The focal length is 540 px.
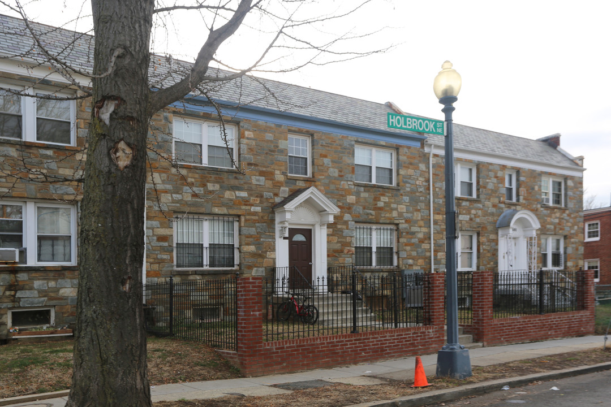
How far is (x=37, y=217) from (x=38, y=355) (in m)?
4.29

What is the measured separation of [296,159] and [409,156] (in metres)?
4.79

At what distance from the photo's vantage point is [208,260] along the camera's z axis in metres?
15.2

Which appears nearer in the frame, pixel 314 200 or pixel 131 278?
pixel 131 278

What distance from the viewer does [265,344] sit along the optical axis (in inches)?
389

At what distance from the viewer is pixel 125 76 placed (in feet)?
20.0

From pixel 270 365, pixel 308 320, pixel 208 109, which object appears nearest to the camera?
pixel 270 365

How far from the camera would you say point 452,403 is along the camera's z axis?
8.15 meters

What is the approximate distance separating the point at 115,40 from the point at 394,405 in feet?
20.3

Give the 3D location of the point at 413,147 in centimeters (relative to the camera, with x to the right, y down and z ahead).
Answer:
(400, -208, 1978)

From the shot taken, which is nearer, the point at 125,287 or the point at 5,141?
the point at 125,287

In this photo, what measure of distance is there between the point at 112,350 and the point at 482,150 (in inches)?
741

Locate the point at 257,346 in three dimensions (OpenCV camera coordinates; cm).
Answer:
(-86, 257, 966)

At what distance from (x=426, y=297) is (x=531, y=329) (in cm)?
391

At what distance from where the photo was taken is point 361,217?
18078mm

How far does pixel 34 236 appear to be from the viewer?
1284cm

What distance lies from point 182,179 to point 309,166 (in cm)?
441

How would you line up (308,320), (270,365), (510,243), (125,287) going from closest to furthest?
(125,287) → (270,365) → (308,320) → (510,243)

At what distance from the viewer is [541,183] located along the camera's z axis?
78.6 ft

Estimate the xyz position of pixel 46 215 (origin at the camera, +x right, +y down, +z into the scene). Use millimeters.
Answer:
(-6354, 285, 13164)

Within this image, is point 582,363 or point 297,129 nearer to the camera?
point 582,363

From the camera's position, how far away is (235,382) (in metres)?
9.13

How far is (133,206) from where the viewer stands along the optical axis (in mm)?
5973
